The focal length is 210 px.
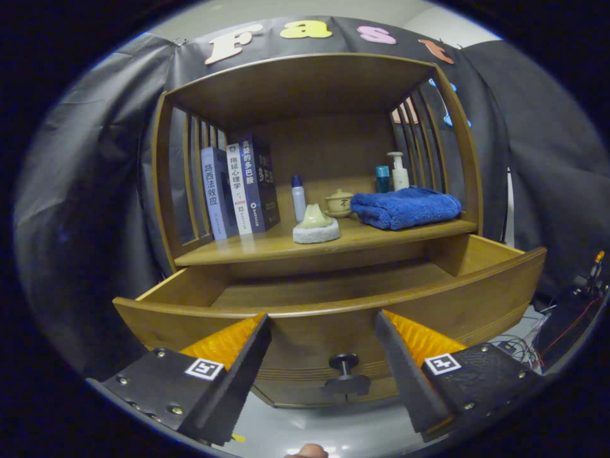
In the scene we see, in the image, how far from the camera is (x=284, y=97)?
404mm

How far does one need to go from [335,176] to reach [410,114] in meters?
0.311

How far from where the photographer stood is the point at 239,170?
0.455 meters

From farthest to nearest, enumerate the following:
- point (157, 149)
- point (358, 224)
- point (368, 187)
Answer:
point (368, 187), point (358, 224), point (157, 149)

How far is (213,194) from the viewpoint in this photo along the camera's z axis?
441mm

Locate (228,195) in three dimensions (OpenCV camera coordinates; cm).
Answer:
(-18.7, -9.4, 47.9)

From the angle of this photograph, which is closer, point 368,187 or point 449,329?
point 449,329

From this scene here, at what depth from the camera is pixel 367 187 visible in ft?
2.004

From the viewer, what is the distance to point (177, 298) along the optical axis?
27.1cm

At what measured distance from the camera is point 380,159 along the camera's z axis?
23.29 inches

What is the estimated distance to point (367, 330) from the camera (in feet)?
0.455

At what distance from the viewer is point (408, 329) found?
0.334ft

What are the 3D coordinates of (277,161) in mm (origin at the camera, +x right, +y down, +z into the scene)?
(-87, -234, 602)

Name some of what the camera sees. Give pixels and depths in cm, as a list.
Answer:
- cabinet (318, 83): 34.6 cm

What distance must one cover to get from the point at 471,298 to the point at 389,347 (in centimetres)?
10.7

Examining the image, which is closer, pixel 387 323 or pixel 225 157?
pixel 387 323

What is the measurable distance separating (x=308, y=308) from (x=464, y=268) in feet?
1.034

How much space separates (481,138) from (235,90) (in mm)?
936
